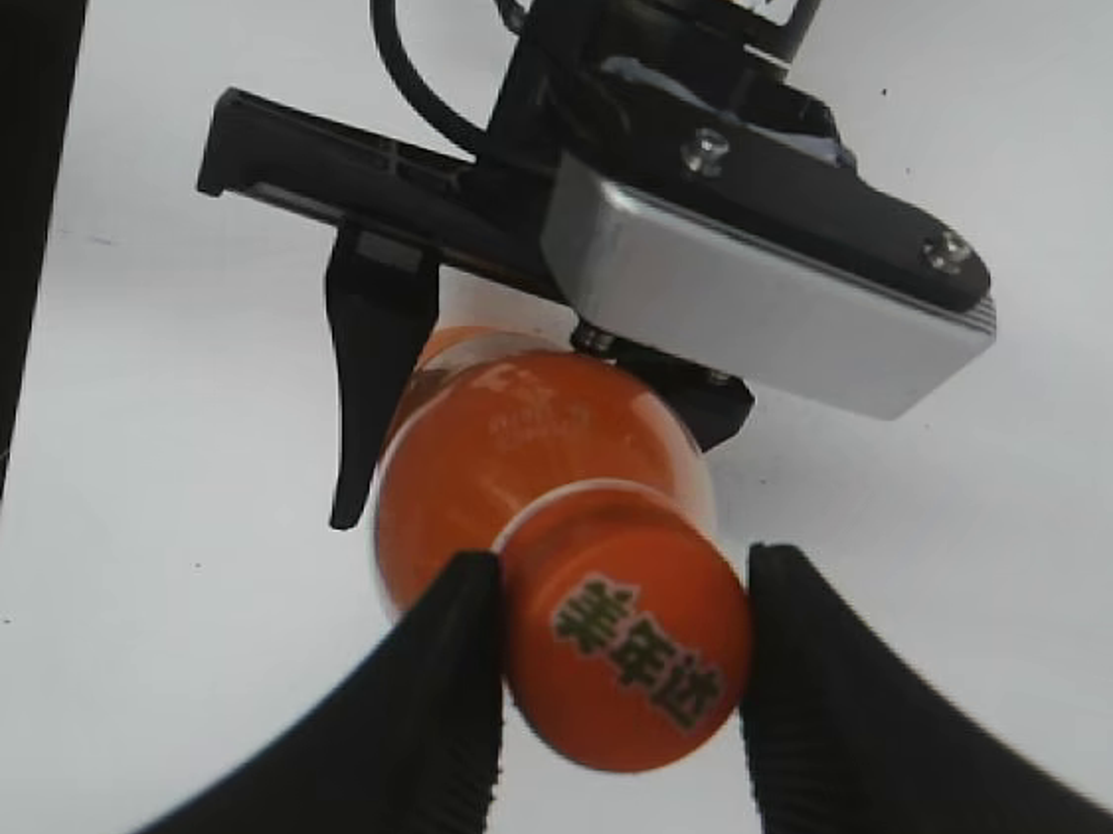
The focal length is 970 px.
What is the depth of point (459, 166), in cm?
22.0
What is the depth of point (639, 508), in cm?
11.8
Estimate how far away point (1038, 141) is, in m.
0.371
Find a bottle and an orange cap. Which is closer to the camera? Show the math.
Bottle: pixel (534, 453), depth: about 15.1 cm
Orange cap: pixel (625, 605), depth: about 10.9 cm
Comparison: 10.9 < 15.1
Answer: orange cap
